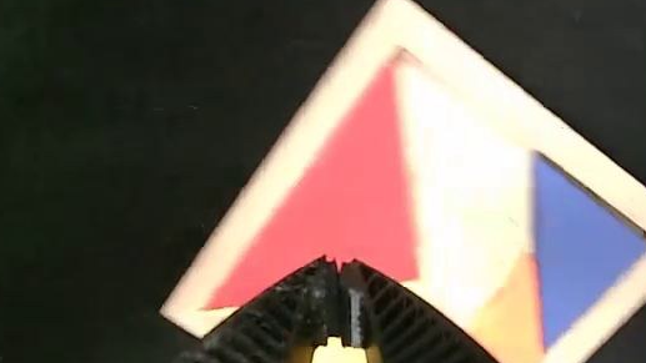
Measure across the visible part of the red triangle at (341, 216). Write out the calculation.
True size: about 4.8 cm
Opposite edges: (297, 184), (417, 272)
Size in pixels = sqrt((417 - 297)^2 + (272 - 184)^2) = 149 px
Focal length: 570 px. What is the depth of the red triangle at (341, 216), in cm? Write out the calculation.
Depth = focal length * true size / size in pixels = 570 * 4.8 / 149 = 18.4 cm
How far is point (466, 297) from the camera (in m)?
0.189
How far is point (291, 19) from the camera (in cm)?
16.5
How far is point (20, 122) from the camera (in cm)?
17.1
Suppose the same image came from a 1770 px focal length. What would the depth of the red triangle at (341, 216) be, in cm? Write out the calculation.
Depth = focal length * true size / size in pixels = 1770 * 4.8 / 149 = 57.0 cm
